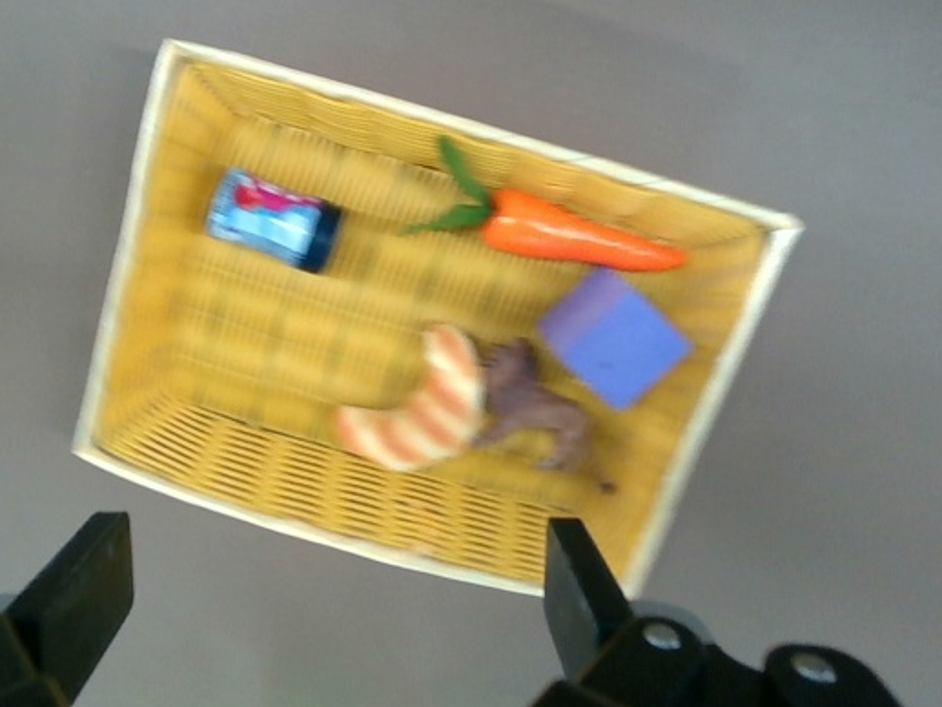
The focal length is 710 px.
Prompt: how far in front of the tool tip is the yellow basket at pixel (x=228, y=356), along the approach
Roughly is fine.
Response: The forward distance from the fingertips along the gripper's pointing direction to the yellow basket at pixel (x=228, y=356) is 34 centimetres.

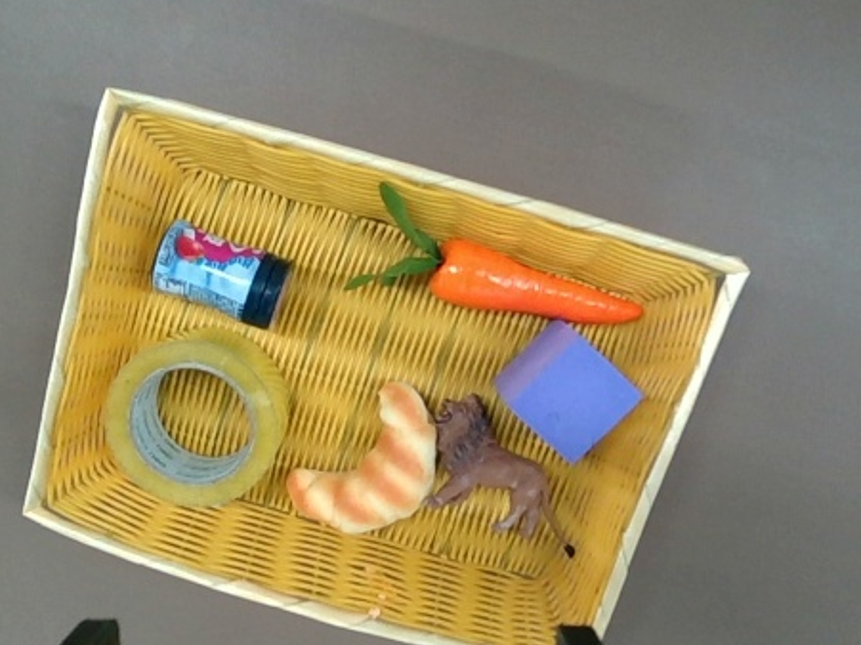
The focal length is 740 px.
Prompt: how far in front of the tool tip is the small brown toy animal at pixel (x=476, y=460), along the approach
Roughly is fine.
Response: The forward distance from the fingertips along the gripper's pointing direction to the small brown toy animal at pixel (x=476, y=460) is 33 centimetres.

